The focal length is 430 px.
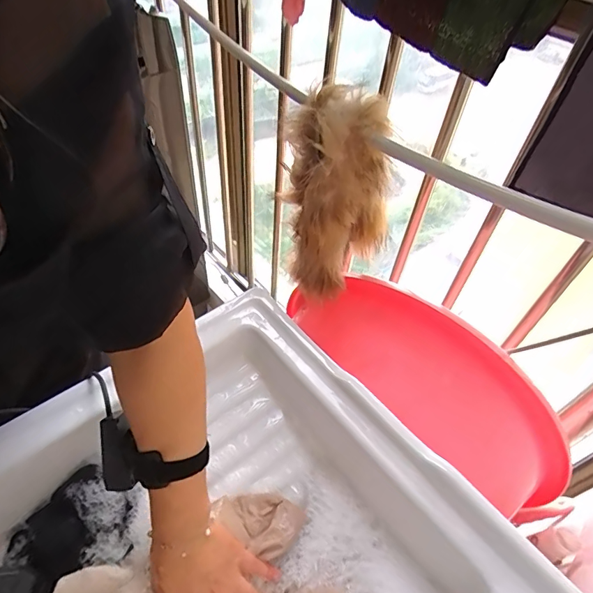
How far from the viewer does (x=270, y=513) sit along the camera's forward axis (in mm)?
489

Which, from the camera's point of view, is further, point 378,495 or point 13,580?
point 378,495

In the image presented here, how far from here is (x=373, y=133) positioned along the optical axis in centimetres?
46.4

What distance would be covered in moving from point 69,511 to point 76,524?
0.63 inches

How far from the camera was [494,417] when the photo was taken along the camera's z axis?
0.580m

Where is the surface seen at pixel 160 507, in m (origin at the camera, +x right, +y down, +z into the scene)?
(-0.122, 0.190, 0.384)

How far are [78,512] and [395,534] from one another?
13.60 inches

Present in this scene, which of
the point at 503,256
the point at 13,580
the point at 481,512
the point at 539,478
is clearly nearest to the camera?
the point at 13,580

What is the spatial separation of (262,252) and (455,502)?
1072 millimetres

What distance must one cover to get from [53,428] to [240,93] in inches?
31.69

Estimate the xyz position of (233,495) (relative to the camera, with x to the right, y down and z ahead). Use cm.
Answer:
(-7.2, 22.8, 49.0)

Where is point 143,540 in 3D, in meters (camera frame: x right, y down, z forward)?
(-0.162, 0.258, 0.452)

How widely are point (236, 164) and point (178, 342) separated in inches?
31.28

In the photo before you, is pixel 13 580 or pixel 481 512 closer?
pixel 13 580

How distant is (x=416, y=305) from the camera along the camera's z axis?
58.2 centimetres

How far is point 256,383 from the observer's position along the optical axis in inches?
21.81

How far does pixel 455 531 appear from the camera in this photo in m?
0.418

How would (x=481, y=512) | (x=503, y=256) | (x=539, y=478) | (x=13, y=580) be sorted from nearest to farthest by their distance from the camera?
(x=13, y=580), (x=481, y=512), (x=539, y=478), (x=503, y=256)

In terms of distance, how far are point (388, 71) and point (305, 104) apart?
0.131 metres

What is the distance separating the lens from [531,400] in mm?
558

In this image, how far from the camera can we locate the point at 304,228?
1.900 feet

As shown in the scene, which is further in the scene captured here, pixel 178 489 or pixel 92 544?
pixel 92 544

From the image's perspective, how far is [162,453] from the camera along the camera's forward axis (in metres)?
0.363
